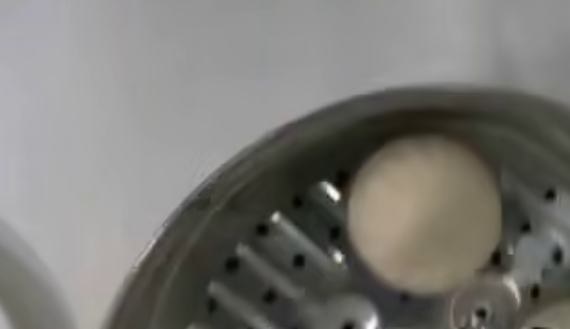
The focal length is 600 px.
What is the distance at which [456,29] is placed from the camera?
1.497 feet

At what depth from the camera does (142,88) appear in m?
0.45

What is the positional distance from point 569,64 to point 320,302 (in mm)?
303

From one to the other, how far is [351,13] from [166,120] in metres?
0.16

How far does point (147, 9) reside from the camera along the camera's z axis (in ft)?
1.50

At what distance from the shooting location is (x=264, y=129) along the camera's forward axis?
0.45 m

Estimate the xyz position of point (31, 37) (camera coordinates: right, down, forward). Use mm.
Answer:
(-173, -87, 456)

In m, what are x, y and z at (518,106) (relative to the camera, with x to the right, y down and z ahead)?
(0.096, -0.024, 0.234)

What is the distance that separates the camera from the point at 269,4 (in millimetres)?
457

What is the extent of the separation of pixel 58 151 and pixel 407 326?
28.3 centimetres

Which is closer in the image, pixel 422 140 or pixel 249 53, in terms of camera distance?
pixel 422 140

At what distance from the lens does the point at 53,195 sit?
45.2cm

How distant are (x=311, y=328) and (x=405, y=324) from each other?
0.05m

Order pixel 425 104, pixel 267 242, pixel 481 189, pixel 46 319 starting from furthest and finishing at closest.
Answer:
pixel 46 319
pixel 267 242
pixel 481 189
pixel 425 104

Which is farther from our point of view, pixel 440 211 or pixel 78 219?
pixel 78 219

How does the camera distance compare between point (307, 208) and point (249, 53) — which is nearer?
point (307, 208)

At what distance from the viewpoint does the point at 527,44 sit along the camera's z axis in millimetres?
456

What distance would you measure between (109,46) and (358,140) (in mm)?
239

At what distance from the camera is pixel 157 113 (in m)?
0.45

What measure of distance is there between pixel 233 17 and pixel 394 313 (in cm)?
25.9

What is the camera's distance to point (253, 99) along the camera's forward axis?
1.489ft

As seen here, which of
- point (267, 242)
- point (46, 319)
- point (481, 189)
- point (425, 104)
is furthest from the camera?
point (46, 319)

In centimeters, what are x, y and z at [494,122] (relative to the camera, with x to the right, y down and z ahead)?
(10.4, -2.1, 28.4)
